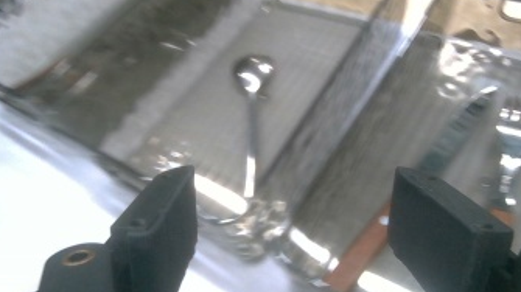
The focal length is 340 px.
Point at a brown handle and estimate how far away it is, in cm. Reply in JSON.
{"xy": [369, 244], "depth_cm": 21.8}
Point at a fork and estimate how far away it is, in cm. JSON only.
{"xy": [520, 125], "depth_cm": 24.7}
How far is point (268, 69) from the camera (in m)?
0.32
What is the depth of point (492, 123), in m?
0.25
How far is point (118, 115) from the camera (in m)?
0.32
